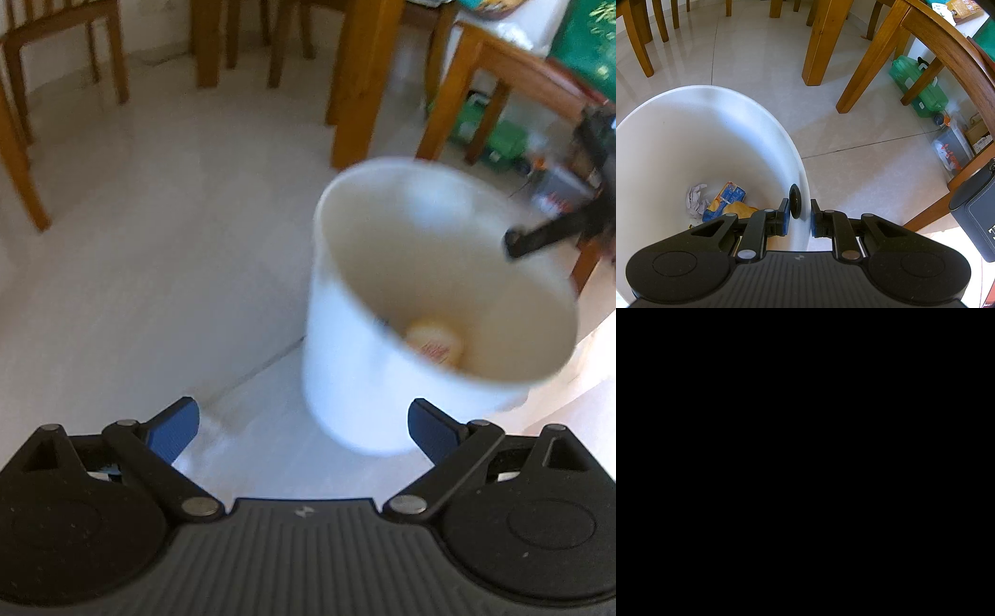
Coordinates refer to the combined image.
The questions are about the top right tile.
the point at 721,143 z-depth: 18.1cm
estimated depth of the point at 844,235: 6.7cm
3D dist the point at 890,260 to the point at 810,274: 2.6cm
farthest of the point at 890,260 and the point at 719,133: the point at 719,133
distance from camera to the point at 717,133: 17.2cm
straight-line distance the point at 760,296 to the point at 717,133: 17.6cm
